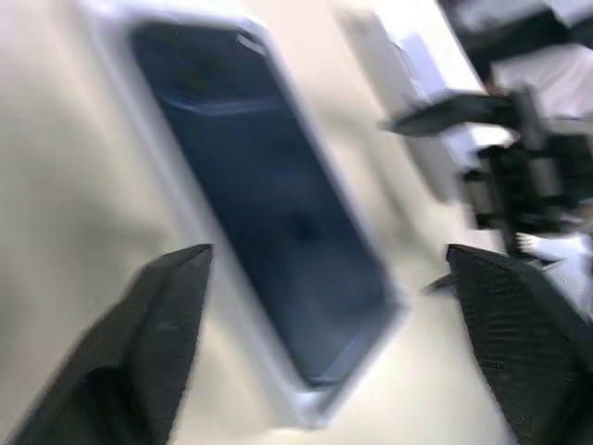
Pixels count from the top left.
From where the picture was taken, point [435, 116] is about 0.20 m away.
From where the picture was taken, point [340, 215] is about 0.19 m away.
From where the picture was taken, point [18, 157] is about 0.11 m away.
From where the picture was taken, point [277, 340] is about 0.13 m away.
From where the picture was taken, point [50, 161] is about 0.12 m away.
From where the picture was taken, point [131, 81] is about 0.13 m away.
